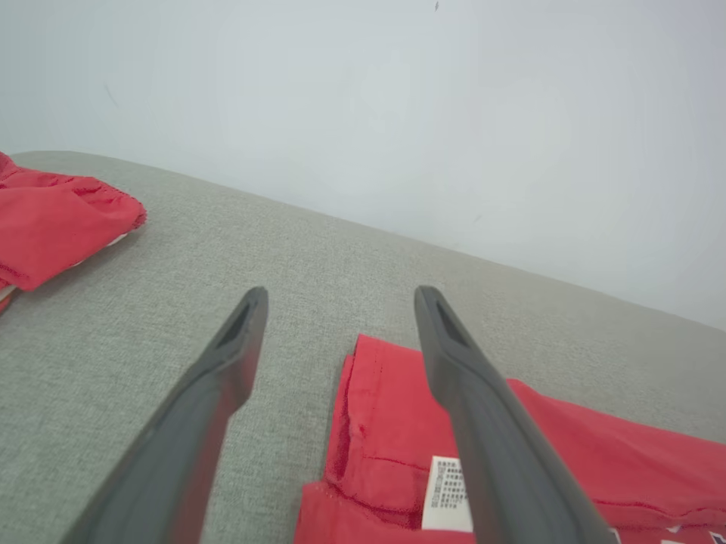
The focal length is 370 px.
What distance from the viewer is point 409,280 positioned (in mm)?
342

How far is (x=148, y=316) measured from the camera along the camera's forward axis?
0.215m

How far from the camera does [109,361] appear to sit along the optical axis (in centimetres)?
18.4

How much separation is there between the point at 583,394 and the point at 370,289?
0.602 feet

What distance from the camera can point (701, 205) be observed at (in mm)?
608

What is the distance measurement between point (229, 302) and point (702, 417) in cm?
40.1

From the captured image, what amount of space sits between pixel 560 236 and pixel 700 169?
0.217 metres

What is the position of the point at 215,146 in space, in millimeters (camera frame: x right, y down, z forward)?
(-224, -190, 545)

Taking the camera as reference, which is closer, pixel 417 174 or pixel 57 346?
pixel 57 346

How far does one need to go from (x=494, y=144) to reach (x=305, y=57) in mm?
295

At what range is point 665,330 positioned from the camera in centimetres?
44.6

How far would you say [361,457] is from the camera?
0.176m

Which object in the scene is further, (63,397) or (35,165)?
(35,165)

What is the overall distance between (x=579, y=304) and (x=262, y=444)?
395 mm

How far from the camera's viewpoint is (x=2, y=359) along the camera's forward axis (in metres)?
0.167

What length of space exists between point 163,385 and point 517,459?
182mm

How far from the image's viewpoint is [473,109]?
528 millimetres

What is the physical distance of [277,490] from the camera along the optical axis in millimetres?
163

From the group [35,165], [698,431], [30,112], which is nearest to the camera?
[698,431]

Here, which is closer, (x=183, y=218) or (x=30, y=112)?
(x=183, y=218)

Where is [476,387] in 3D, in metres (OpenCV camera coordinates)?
(0.023, 0.023, 0.075)

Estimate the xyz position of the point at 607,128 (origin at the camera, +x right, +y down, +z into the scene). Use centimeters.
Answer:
(35.0, -20.7, 54.4)

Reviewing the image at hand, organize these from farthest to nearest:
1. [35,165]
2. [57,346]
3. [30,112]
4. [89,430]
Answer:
[30,112] → [35,165] → [57,346] → [89,430]
